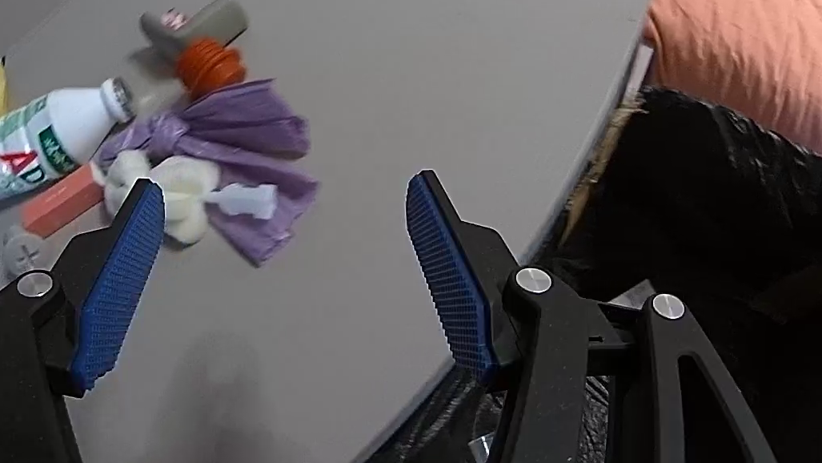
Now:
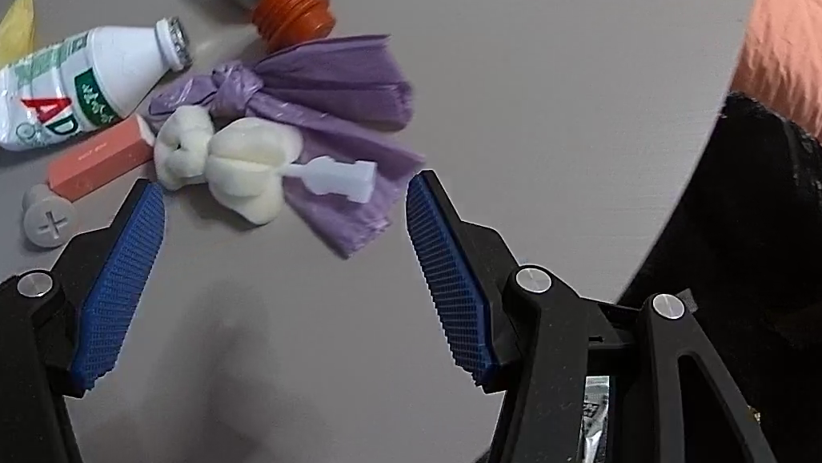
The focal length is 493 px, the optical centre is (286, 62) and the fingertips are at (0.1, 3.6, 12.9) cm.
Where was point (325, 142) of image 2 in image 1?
[238, 172]
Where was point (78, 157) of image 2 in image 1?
[46, 200]
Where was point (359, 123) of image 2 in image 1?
[265, 154]
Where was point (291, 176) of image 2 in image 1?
[211, 202]
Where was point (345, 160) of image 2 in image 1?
[251, 185]
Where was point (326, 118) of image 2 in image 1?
[238, 152]
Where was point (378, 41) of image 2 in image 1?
[267, 84]
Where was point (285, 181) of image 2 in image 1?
[206, 206]
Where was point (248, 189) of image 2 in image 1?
[175, 215]
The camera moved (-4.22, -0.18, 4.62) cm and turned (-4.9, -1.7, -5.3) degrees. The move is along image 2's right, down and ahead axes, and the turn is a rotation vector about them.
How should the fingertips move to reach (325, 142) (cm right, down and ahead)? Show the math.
In image 1: (238, 172)
Lens distortion: small
Without the rotation = (238, 172) rotated by (4.9, 1.7, 5.3) degrees = (245, 124)
Shift in x = 245 - 325 = -80 px
Pixels from centre = 245 - 286 = -41 px
Depth = (focal length * move right - pixels from centre * move ahead) / shift = (493 * (-4.22) - (-41) * 4.62) / (-80) = (-2080.46 - (-189.42)) / (-80) = -1891.04 / (-80) = 23.6 cm
Right of the camera = (x - centre x) * depth / focal length = (325 - 286) * 23.6 / 493 = 1.9 cm
Down from the camera = (y - centre y) * depth / focal length = (142 - 62) * 23.6 / 493 = 3.8 cm
From the fingertips = (right, down, depth) - fingertips = (1.9, 3.8, 23.6) - (0.1, 3.6, 12.9) = (1.8, 0.2, 10.7) cm
If I closed now, would that point be between the fingertips? no
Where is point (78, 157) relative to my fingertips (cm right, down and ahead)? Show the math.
In image 1: (46, 200)
Lens distortion: too large to triangulate
Estimated depth ~ 25.9 cm
Right of the camera ~ -11.8 cm
Down from the camera ~ 5.4 cm
From the fingertips = (right, down, depth) - fingertips = (-11.8, 5.4, 25.9) - (0.1, 3.6, 12.9) = (-11.9, 1.8, 13.0) cm
If I closed now, would that point be between the fingertips? no
